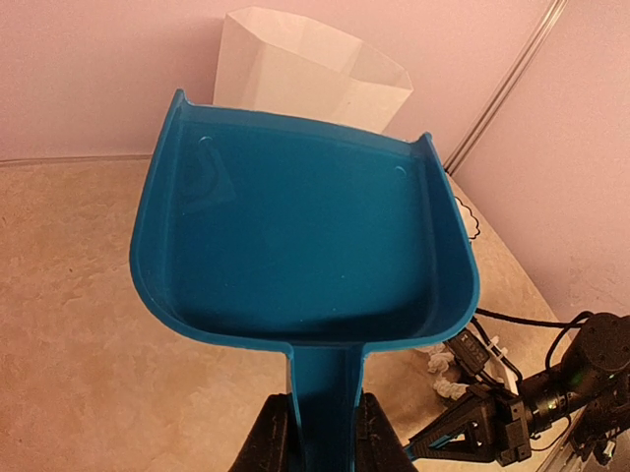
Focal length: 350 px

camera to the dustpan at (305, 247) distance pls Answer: Around 0.129 m.
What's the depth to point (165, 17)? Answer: Around 0.386 m.
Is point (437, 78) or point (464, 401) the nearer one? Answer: Point (464, 401).
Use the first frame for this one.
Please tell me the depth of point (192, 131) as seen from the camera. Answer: Around 0.138 m.
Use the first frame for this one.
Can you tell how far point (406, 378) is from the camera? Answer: Around 0.434 m.
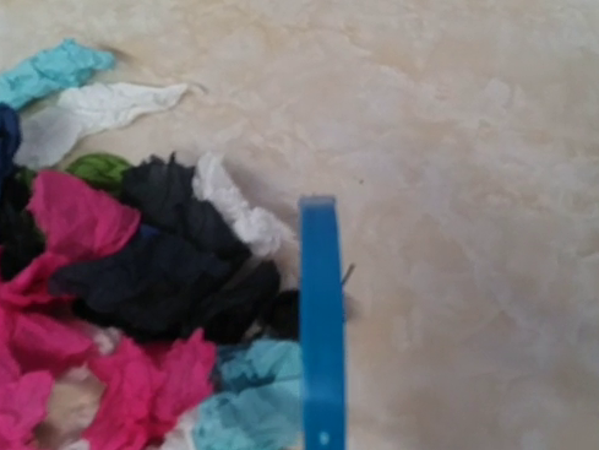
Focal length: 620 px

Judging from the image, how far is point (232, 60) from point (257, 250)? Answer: Around 0.117 m.
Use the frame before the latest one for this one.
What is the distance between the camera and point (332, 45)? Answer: Around 0.431 m.
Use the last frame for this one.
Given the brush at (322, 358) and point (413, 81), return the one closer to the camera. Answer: The brush at (322, 358).
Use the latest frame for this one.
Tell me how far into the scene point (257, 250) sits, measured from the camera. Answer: Around 0.264 m.
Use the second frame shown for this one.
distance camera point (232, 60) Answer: Around 0.325 m.
